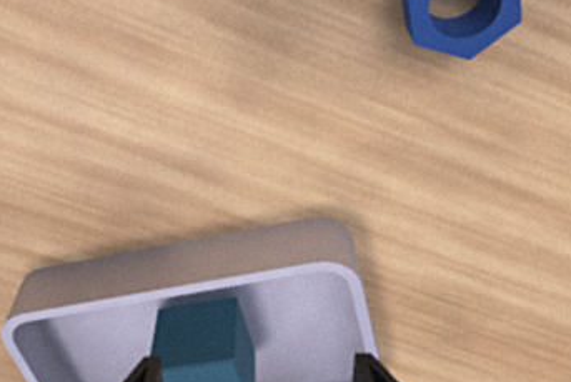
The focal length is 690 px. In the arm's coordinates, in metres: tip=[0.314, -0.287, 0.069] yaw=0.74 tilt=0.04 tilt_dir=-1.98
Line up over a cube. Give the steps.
Cube: at (205, 362)
Spot straight below the gripper: (258, 115)
Error right in the image ~ -0.017 m
Error up in the image ~ -0.069 m
Image right, in the arm's axes = (cos(yaw), sin(yaw)) = (cos(0.74), sin(0.74)) = (0.738, 0.674)
Image up, in the arm's axes = (-sin(yaw), cos(yaw)) = (-0.674, 0.738)
Move = error right * image right + error up * image up = -0.017 * (0.738, 0.674) + (-0.069) * (-0.674, 0.738) = (0.034, -0.062) m
Target = tip + move = (0.314, -0.287) + (0.034, -0.062) = (0.348, -0.349) m
Distance to move = sqrt(0.034**2 + (-0.062)**2) = 0.071 m
Lined up before the move (within 0.02 m)? 0.071 >= 0.02, so no
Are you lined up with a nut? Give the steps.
Nut: at (481, 15)
Spot straight below the gripper: (258, 115)
Error right in the image ~ 0.057 m
Error up in the image ~ 0.032 m
Image right, in the arm's axes = (cos(yaw), sin(yaw)) = (cos(0.74), sin(0.74)) = (0.738, 0.674)
Image up, in the arm's axes = (-sin(yaw), cos(yaw)) = (-0.674, 0.738)
Move = error right * image right + error up * image up = 0.057 * (0.738, 0.674) + 0.032 * (-0.674, 0.738) = (0.020, 0.062) m
Target = tip + move = (0.314, -0.287) + (0.020, 0.062) = (0.334, -0.225) m
Distance to move = sqrt(0.020**2 + 0.062**2) = 0.065 m
Lined up (within 0.02 m)? 0.065 >= 0.02, so no
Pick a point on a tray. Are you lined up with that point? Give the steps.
Tray: at (277, 316)
Spot straight below the gripper: (258, 115)
Error right in the image ~ 0.006 m
Error up in the image ~ -0.076 m
Image right, in the arm's axes = (cos(yaw), sin(yaw)) = (cos(0.74), sin(0.74)) = (0.738, 0.674)
Image up, in the arm's axes = (-sin(yaw), cos(yaw)) = (-0.674, 0.738)
Move = error right * image right + error up * image up = 0.006 * (0.738, 0.674) + (-0.076) * (-0.674, 0.738) = (0.056, -0.052) m
Target = tip + move = (0.314, -0.287) + (0.056, -0.052) = (0.370, -0.339) m
Distance to move = sqrt(0.056**2 + (-0.052)**2) = 0.076 m
Lined up (within 0.02 m)? 0.076 >= 0.02, so no
